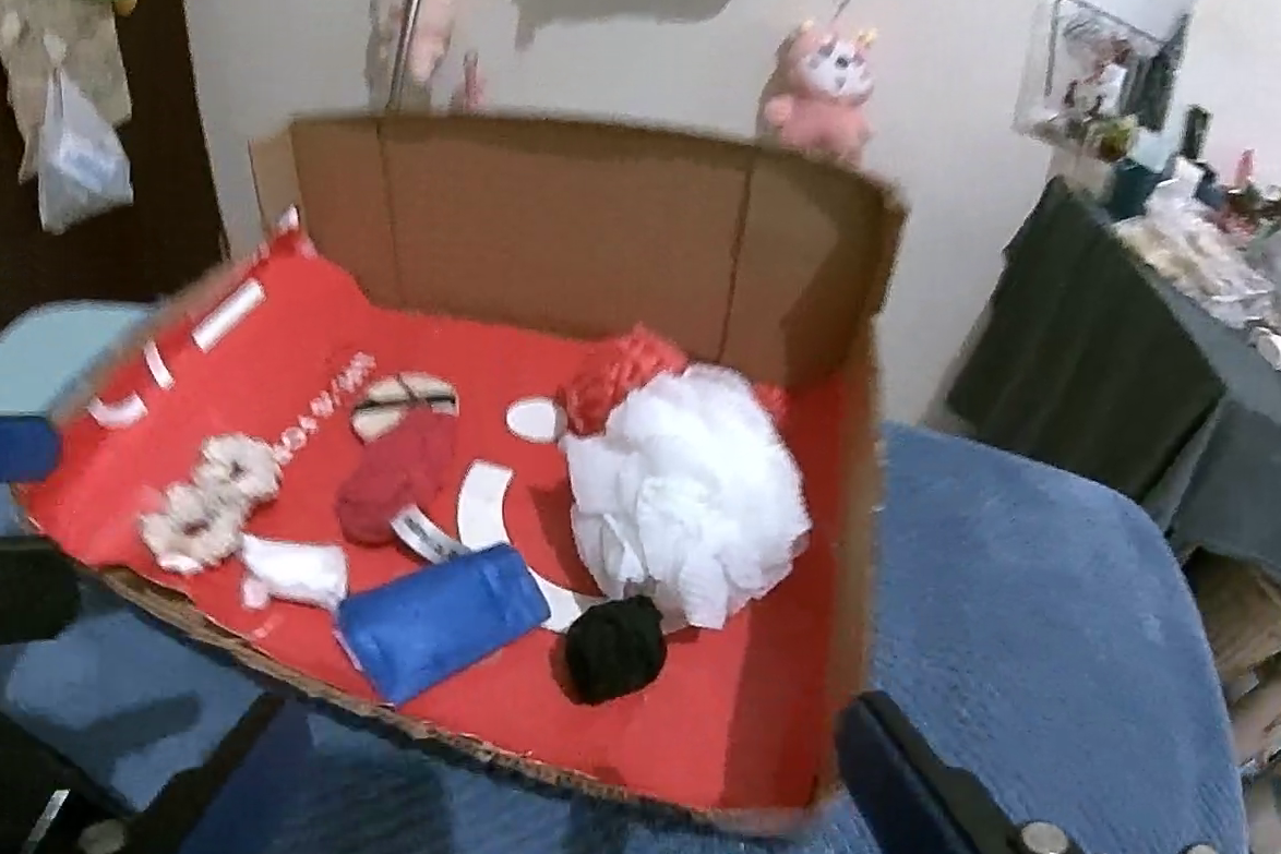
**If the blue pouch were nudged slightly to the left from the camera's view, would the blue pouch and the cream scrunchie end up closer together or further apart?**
closer together

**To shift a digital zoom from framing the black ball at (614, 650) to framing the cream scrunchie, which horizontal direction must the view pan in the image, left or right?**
left

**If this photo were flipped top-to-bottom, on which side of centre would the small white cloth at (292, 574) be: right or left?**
left

